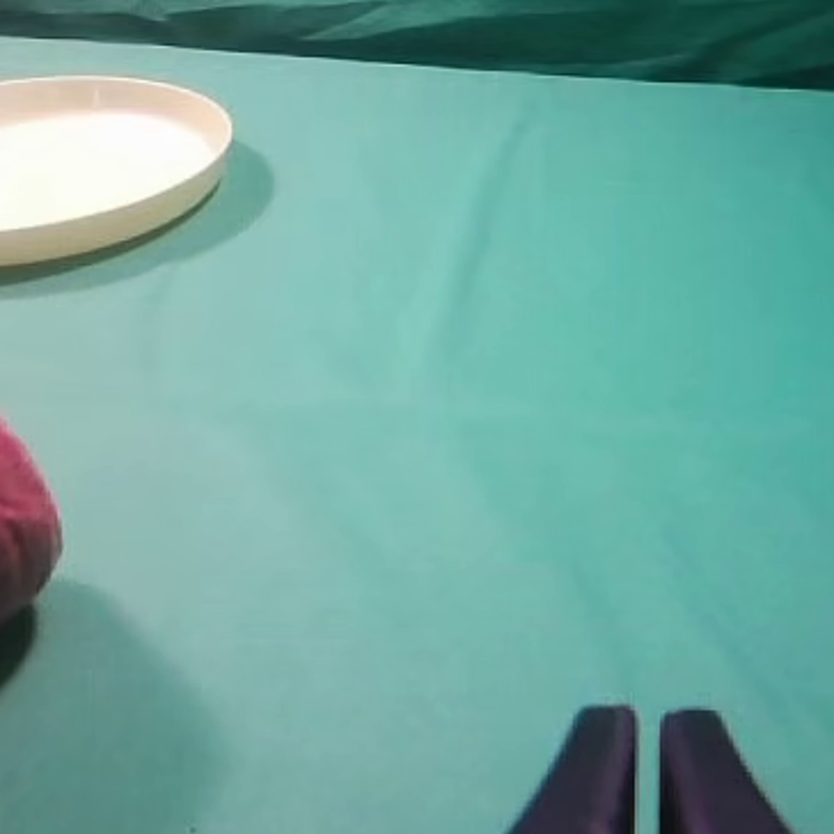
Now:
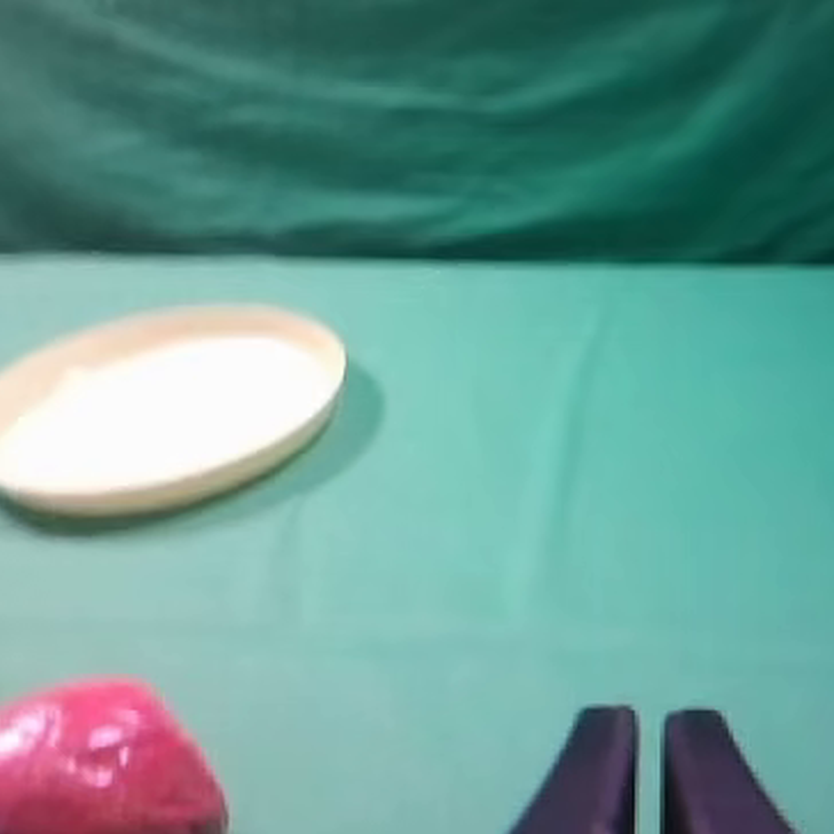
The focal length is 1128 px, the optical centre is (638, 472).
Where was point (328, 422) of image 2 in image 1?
[210, 195]
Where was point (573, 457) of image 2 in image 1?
[481, 240]
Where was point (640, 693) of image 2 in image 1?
[538, 467]
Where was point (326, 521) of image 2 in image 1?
[201, 285]
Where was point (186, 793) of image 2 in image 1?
[8, 491]
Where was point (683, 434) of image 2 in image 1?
[601, 226]
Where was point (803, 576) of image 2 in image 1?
[719, 358]
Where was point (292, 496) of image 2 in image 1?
[164, 260]
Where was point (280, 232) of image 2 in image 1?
[171, 17]
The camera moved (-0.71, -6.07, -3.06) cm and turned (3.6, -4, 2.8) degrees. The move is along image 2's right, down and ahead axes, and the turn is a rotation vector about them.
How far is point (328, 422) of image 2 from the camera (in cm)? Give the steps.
Same point in image 1: (210, 195)
Lens distortion: small
Corrected for the turn = (210, 195) rotated by (-3.6, 4, -2.8) degrees = (292, 293)
Disparity in y = 293 − 422 = -129 px
Pixels from centre = 293 − 472 = -179 px
Depth = (focal length × move down − pixels from centre × move ahead) ÷ disparity = (1128 × (-6.07) − (-179) × (-3.06)) ÷ (-129) = (-6846.96 − 547.74) ÷ (-129) = -7394.7 ÷ (-129) = 57.3 cm
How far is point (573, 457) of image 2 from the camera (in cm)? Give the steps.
Same point in image 1: (481, 240)
Lens distortion: small
Corrected for the turn = (481, 240) rotated by (-3.6, 4, -2.8) degrees = (553, 320)
Disparity in y = 320 − 457 = -137 px
Pixels from centre = 320 − 472 = -152 px
Depth = (focal length × move down − pixels from centre × move ahead) ÷ disparity = (1128 × (-6.07) − (-152) × (-3.06)) ÷ (-137) = (-6846.96 − 465.12) ÷ (-137) = -7312.08 ÷ (-137) = 53.4 cm
